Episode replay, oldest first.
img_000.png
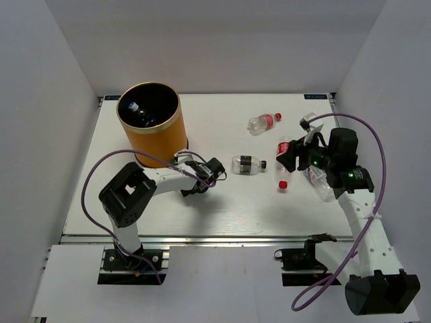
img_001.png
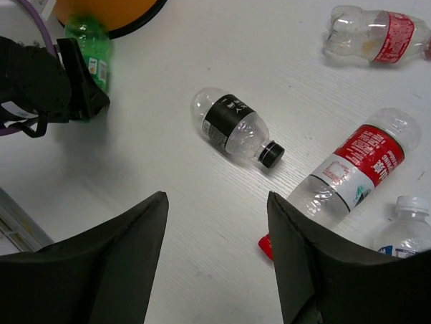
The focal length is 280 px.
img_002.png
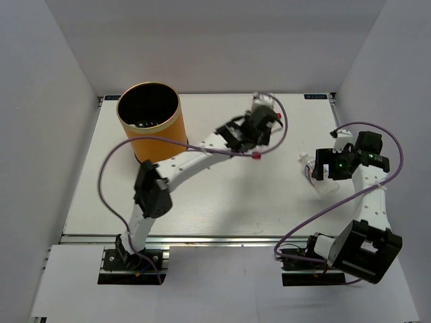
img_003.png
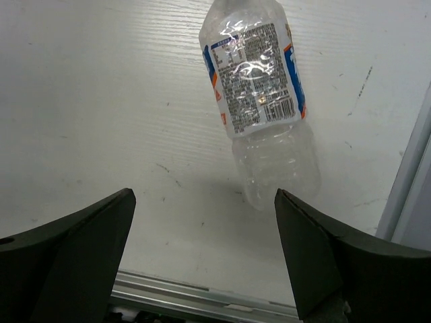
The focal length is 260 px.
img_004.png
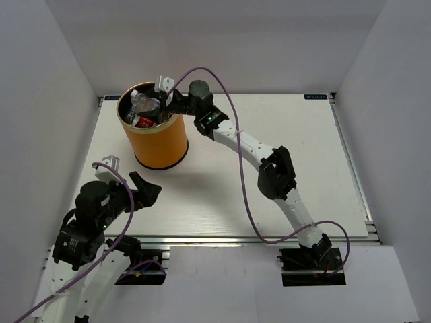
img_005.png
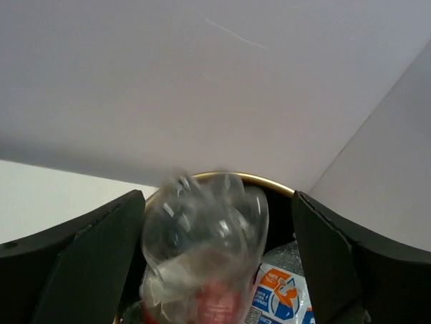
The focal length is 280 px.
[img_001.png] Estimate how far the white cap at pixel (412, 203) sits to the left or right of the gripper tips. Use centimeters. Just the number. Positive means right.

+20.6

